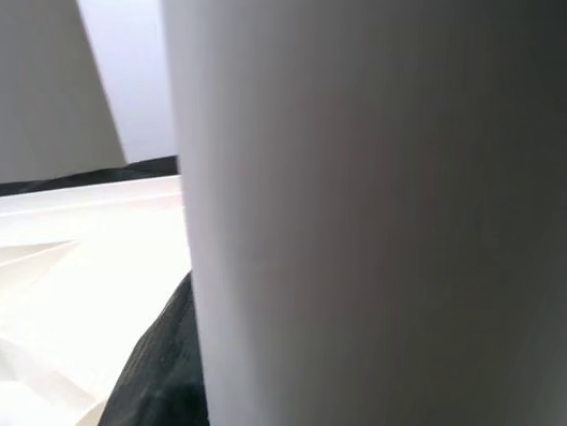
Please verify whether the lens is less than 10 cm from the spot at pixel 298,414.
yes

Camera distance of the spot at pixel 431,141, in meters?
Close to 0.046 m.

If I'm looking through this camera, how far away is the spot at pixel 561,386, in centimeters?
6.1 cm from the camera.

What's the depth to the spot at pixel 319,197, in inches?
2.0 in.

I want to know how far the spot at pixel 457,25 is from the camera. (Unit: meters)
It's 0.042 m away.

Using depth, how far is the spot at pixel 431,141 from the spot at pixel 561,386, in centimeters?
Looks like 4.3 cm.

